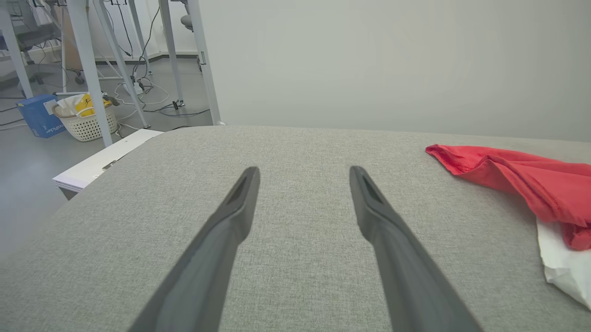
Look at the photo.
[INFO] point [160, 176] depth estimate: 31.9 cm
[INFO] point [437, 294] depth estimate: 5.4 cm
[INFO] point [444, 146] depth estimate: 33.9 cm
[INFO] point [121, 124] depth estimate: 129.5 cm
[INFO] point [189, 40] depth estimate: 264.4 cm
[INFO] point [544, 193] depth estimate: 22.1 cm
